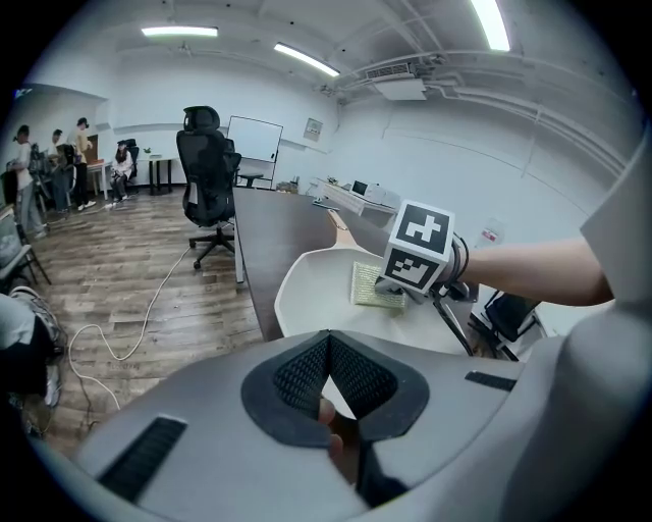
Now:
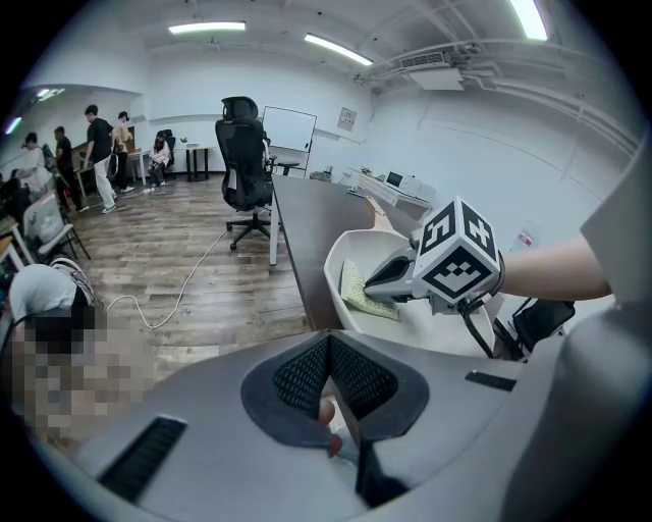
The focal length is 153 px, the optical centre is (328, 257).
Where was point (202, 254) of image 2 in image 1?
[164, 275]
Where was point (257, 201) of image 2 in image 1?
[219, 216]
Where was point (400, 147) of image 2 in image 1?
[365, 156]
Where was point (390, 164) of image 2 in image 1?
[355, 173]
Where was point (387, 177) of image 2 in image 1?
[353, 186]
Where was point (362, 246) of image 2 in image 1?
[322, 266]
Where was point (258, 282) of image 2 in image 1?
[225, 303]
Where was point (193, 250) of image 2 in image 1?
[155, 271]
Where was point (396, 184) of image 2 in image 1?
[361, 192]
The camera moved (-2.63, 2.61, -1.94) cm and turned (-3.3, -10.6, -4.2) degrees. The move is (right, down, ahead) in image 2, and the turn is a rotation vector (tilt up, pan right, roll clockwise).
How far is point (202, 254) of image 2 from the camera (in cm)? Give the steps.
Match in image 1: (164, 275)
Lens distortion: too large to triangulate
Depth by eye: about 122.8 cm
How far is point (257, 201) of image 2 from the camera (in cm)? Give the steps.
Match in image 1: (219, 216)
Lens distortion: too large to triangulate
Depth by eye: about 122.8 cm
